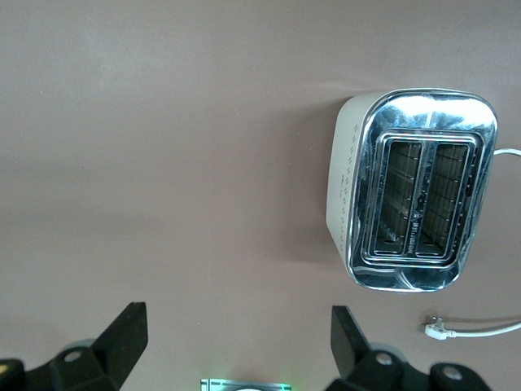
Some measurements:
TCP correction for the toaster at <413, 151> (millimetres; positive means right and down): [188, -89]
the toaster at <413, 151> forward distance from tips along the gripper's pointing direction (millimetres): 211
